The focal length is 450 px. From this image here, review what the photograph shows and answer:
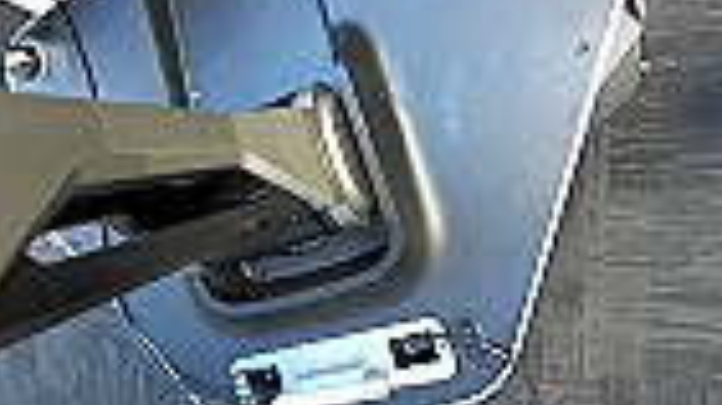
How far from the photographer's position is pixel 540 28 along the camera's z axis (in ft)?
1.250

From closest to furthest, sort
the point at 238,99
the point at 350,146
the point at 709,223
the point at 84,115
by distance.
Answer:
the point at 84,115, the point at 350,146, the point at 238,99, the point at 709,223

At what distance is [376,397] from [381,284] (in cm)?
10.1

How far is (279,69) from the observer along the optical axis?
0.471 metres

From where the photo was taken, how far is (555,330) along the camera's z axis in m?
0.670

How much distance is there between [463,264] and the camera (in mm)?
404

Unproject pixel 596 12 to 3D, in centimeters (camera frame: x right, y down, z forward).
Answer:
(18.4, -14.9, 36.9)

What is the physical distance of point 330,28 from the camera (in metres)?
0.429

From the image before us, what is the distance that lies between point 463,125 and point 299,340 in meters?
0.264

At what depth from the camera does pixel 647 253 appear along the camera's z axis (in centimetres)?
62.7

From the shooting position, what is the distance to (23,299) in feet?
0.433

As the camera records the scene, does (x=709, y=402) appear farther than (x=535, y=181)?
Yes

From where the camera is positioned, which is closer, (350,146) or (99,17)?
(350,146)

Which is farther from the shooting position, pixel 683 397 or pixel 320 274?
pixel 683 397

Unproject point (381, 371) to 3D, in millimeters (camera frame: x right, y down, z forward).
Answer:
(19, 157, 415)

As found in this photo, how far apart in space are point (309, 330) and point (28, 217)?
0.347 m

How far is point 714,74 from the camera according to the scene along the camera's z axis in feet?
1.920

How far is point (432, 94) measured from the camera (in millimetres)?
406

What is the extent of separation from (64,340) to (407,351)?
34.31 inches

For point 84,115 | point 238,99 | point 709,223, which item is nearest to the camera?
point 84,115

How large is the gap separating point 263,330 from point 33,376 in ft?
2.823

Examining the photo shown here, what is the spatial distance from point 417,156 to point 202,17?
1.005 feet

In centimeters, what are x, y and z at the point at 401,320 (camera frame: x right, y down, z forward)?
(3.8, 11.1, 42.2)
